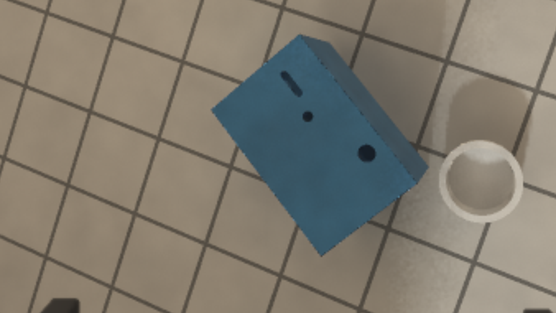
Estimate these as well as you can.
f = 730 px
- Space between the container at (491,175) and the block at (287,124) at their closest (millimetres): 7
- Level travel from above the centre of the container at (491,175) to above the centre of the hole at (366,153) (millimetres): 59
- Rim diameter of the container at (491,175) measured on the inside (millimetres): 38
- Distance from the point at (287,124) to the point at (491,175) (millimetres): 130
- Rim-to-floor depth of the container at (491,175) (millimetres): 17
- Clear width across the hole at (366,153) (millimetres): 9
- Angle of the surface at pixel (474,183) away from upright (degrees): 90
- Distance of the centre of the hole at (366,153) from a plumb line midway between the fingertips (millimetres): 29
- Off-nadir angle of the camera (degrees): 17
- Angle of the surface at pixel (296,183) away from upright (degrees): 90
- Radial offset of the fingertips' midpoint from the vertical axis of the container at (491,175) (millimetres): 30
